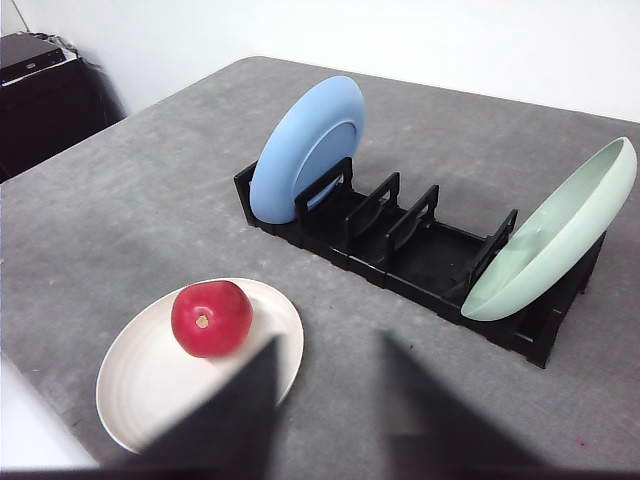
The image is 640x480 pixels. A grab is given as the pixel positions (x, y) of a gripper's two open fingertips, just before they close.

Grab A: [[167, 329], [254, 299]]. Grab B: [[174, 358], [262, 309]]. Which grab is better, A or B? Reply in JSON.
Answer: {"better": "A", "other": "slips"}

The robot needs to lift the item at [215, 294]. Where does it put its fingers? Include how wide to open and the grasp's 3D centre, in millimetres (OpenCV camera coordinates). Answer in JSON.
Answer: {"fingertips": [[168, 340], [254, 297]], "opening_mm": 90, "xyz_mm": [-114, 78, 445]}

